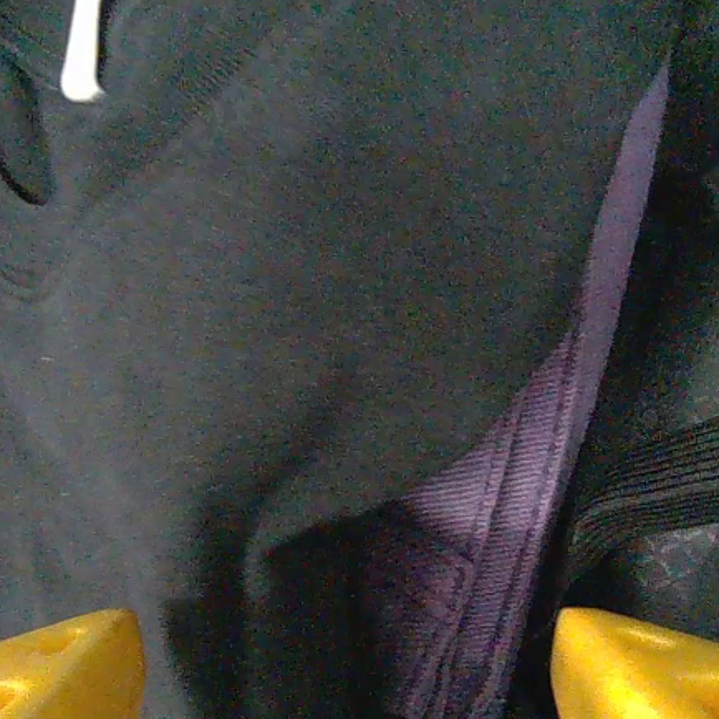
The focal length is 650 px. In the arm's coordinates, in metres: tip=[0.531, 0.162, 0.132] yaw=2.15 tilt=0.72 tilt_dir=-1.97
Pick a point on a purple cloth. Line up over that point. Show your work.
Purple cloth: at (448, 570)
Going straight down, the gripper lands at: (419, 606)
Offset right in the image ≈ 0.007 m
Offset up in the image ≈ 0.006 m
Image right, in the arm's axes = (cos(yaw), sin(yaw)) = (cos(2.15), sin(2.15)) = (-0.547, 0.837)
Image up, in the arm's axes = (-sin(yaw), cos(yaw)) = (-0.837, -0.547)
Move = offset right · image right + offset up · image up = 0.007 · (-0.547, 0.837) + 0.006 · (-0.837, -0.547) = (-0.009, 0.003) m
Goal = tip + move = (0.531, 0.162) + (-0.009, 0.003) = (0.522, 0.165) m
Distance to move = √((-0.009)² + 0.003²) = 0.009 m
Lined up before moving (within 0.02 m)? 0.009 < 0.02, so yes
